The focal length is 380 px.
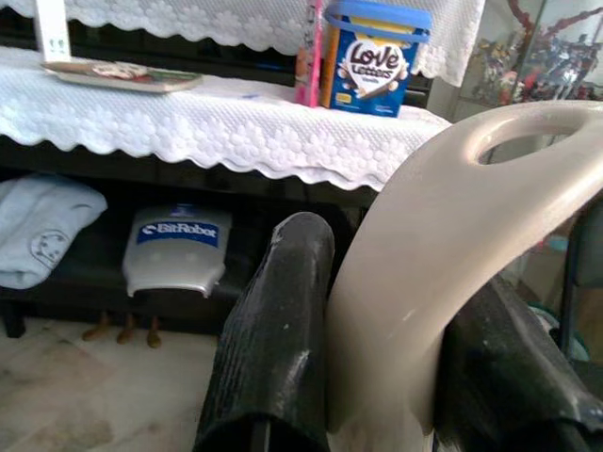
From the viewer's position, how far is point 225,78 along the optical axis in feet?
2.526

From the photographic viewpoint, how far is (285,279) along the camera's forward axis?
2.51 inches

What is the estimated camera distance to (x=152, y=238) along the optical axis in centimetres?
65.5

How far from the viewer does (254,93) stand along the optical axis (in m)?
0.662

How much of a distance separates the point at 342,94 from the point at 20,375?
0.983 m

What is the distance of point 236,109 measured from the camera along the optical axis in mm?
578

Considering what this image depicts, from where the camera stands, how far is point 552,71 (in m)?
0.960

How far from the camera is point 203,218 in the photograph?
71.4cm

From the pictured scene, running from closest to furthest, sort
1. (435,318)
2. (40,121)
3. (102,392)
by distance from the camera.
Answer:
(435,318), (40,121), (102,392)

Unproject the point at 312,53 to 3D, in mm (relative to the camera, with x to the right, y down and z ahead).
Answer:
(10, -270, 600)

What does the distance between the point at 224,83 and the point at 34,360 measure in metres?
0.836

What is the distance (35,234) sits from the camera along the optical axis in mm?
609

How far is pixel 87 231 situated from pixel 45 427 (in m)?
0.471

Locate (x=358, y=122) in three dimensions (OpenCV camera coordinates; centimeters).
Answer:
(8.2, -15.8, 59.6)

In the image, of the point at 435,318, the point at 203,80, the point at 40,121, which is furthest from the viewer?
the point at 203,80

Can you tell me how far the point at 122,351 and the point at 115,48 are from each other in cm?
74.4

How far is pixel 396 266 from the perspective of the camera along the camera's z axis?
0.201ft

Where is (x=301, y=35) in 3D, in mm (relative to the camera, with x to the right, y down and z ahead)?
(-9, -386, 775)

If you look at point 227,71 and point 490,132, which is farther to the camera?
point 227,71

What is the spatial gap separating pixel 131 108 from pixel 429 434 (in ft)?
1.995

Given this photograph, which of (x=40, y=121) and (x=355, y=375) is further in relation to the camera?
(x=40, y=121)

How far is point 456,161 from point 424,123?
0.611 m
